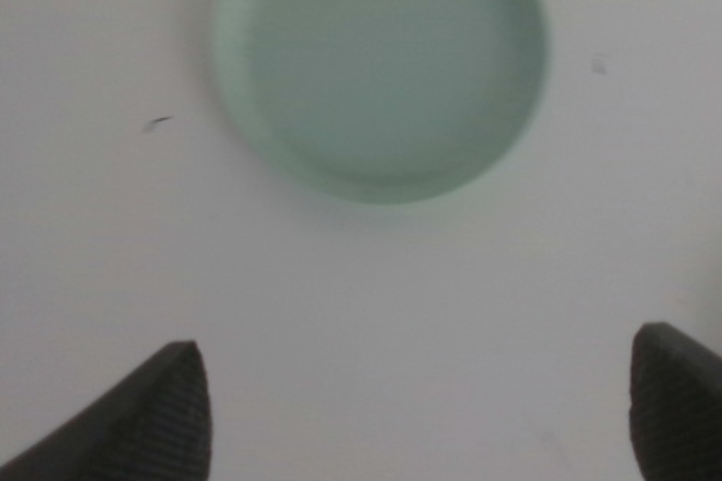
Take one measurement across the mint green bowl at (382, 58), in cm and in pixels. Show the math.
Physical size ≈ 19.2 cm
Edges: (215, 66), (546, 66)
Apparent size = 546 - 215 = 331 px
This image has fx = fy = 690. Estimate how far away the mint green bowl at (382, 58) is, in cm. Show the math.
Distance = focal length × physical size / apparent size = 690 × 19.2 / 331 = 40.0 cm
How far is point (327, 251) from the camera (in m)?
0.384
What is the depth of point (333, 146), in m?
0.396
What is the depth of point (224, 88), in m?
0.401
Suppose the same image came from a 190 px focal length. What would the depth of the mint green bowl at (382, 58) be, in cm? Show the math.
Distance = focal length × physical size / apparent size = 190 × 19.2 / 331 = 11.0 cm
